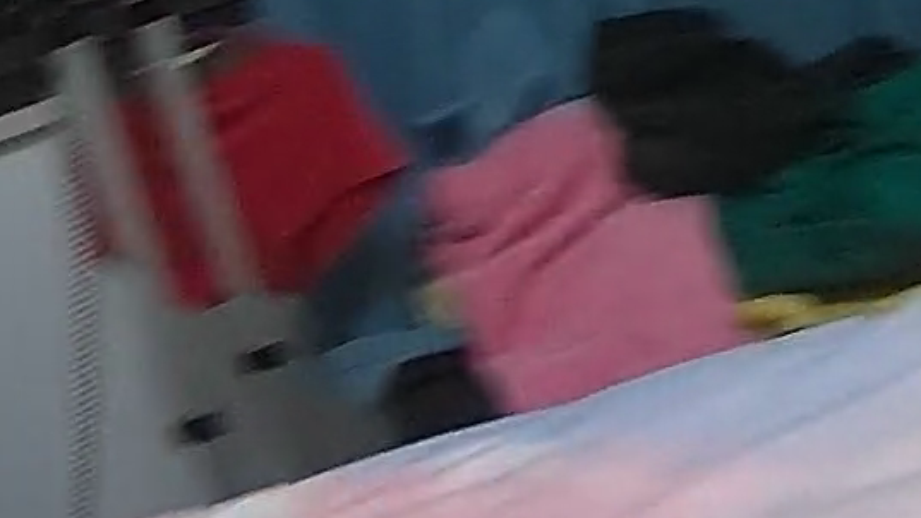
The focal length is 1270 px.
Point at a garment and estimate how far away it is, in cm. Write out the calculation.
Pixel: (580, 285)
Endpoints: (449, 291), (707, 205)
Apparent size = √((707 − 449)² + (291 − 205)²) = 272 px
Physical size ≈ 30.8 cm
Distance = focal length × physical size / apparent size = 1270 × 30.8 / 272 = 143.8 cm
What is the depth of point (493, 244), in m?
1.465
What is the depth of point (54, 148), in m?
1.802
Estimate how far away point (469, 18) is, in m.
1.686
